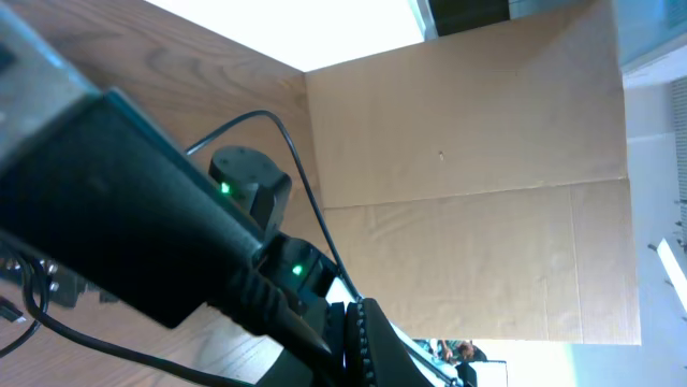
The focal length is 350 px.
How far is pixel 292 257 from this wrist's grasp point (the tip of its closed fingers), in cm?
25.4

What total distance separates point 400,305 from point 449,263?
194 millimetres

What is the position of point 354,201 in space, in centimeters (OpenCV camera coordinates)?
(2.6, 2.2, 102.9)

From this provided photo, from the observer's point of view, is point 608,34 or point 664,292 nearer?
point 608,34

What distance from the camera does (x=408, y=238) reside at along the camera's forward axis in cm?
98.9

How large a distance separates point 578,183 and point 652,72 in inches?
82.19

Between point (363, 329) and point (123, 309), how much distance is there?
0.480 metres

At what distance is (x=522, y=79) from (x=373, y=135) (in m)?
0.395

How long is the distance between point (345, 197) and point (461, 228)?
33.8cm

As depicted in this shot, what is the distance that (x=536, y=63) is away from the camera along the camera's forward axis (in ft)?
2.682

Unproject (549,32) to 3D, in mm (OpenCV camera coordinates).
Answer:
(470, -373, 800)

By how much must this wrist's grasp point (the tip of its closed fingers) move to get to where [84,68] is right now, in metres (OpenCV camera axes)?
(-0.321, -0.188, 0.330)

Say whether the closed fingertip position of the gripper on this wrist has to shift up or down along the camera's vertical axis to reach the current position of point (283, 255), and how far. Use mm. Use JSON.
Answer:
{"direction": "down", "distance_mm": 26}

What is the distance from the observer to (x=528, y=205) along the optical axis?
2.856ft

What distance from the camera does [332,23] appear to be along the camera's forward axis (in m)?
0.729

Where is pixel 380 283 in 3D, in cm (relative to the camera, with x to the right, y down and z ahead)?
(10.3, 26.5, 103.7)

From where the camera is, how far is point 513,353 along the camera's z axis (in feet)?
9.296

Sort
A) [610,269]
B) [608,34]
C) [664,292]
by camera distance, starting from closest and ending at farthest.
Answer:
1. [608,34]
2. [610,269]
3. [664,292]

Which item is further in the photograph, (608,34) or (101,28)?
(608,34)

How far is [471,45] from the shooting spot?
86.2 centimetres

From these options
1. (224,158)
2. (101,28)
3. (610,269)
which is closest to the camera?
(224,158)

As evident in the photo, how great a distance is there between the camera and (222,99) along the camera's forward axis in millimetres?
669

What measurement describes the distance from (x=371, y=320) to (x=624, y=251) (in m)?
0.989

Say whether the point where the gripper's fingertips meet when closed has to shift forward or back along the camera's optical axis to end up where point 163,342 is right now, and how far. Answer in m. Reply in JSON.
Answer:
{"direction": "forward", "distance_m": 0.397}

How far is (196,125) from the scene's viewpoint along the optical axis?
59.6cm

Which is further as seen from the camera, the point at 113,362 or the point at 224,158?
the point at 113,362

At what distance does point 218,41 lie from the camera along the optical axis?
673 millimetres
